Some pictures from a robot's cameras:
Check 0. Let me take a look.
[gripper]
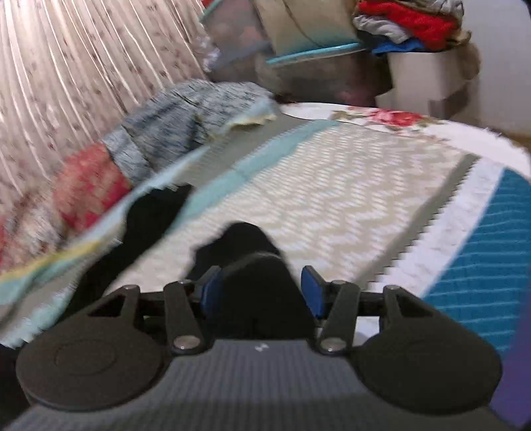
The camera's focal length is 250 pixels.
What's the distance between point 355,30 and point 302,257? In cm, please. The segment joining point 355,30 and point 302,257 has a length of 51.2 centimeters.
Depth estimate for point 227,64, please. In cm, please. The image puts point 227,64 at a depth of 98.8 centimeters.
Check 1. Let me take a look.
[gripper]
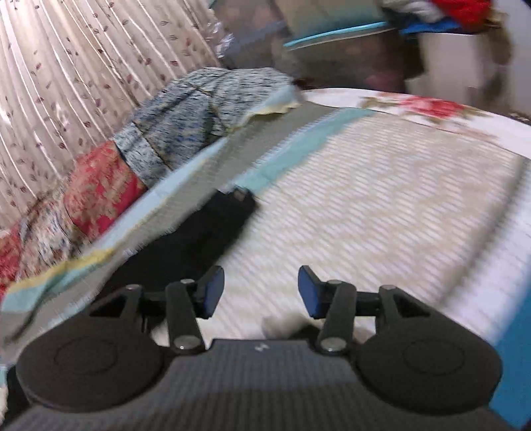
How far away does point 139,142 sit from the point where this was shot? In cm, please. In camera coordinates, point 139,142 has a depth of 57.4 centimeters.
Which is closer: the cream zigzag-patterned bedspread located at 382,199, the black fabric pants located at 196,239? Looking at the cream zigzag-patterned bedspread located at 382,199 and the black fabric pants located at 196,239, the camera sits closer to the cream zigzag-patterned bedspread.
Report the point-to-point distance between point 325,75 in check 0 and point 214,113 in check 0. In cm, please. The 3D distance between point 325,75 in check 0 and point 214,113 in check 0 comes to 31.4 centimeters.
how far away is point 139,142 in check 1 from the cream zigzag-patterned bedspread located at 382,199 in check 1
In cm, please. As the crow flies, the cream zigzag-patterned bedspread located at 382,199 in check 1 to point 139,142 in check 1 is 59.9 centimeters.
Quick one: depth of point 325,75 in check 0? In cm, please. The camera sees point 325,75 in check 0 at a depth of 55.7 centimeters.
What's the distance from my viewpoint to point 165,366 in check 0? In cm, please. Seen from the camera, point 165,366 in check 0 lies at a depth of 4.7 centimeters.
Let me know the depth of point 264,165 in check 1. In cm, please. Point 264,165 in check 1 has a depth from the camera of 37.5 centimeters.
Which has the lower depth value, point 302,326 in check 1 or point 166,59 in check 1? Comparing point 302,326 in check 1 with point 166,59 in check 1, the nearer to the camera is point 302,326 in check 1.
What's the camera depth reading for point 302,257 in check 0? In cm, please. The distance between the lens and point 302,257 in check 0 is 23.8 centimeters.
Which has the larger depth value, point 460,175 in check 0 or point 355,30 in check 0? Comparing how far point 460,175 in check 0 and point 355,30 in check 0 are from the camera, the farther is point 355,30 in check 0.
